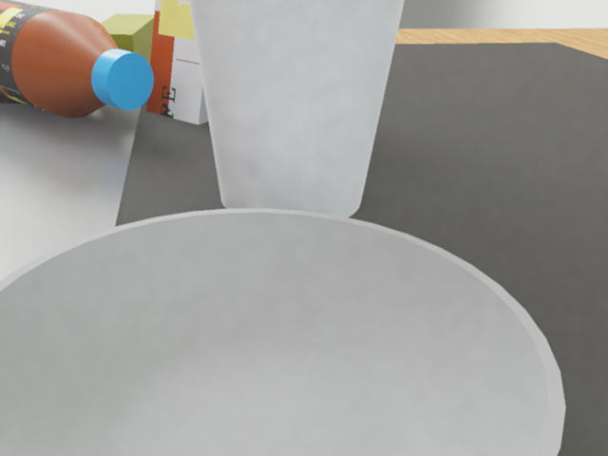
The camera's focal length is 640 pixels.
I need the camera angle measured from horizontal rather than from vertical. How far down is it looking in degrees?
26
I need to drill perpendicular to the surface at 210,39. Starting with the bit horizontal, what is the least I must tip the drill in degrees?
7
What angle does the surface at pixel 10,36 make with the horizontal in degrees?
55
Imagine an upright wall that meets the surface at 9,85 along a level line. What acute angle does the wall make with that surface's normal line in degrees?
69
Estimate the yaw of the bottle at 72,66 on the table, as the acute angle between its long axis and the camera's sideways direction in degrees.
38
